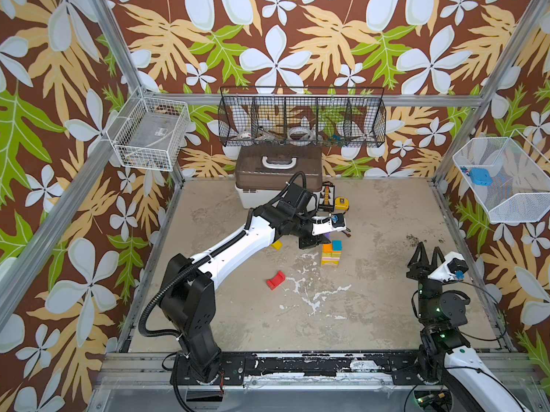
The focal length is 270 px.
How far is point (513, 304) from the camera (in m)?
0.83
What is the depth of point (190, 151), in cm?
115.1
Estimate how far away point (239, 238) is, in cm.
53.8
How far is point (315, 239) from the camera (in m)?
0.72
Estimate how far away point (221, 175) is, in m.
1.26
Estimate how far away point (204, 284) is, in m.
0.44
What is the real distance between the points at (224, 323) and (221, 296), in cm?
8.9
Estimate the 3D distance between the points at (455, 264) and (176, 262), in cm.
60.1
